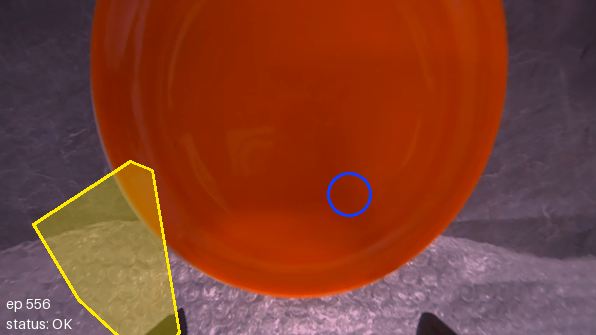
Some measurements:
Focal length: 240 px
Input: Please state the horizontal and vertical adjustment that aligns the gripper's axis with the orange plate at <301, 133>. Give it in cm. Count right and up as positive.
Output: 0.4, 6.3
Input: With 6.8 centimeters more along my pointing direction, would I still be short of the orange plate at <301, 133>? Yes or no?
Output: no
